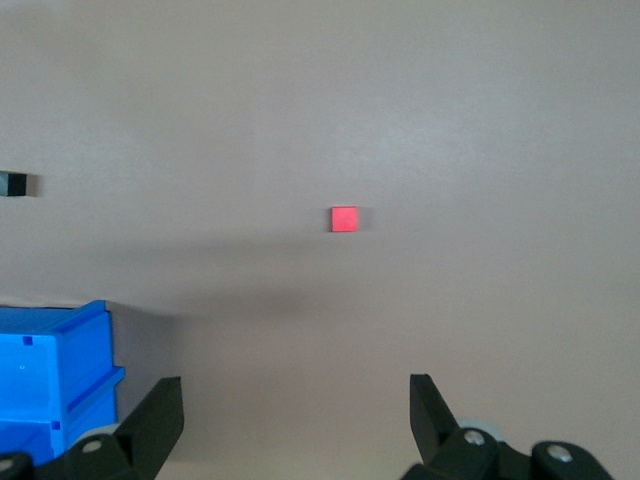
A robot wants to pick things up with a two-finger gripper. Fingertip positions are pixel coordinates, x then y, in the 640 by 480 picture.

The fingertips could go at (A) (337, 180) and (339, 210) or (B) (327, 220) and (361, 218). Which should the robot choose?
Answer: B

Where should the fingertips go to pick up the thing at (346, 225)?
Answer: [[326, 218], [363, 218]]

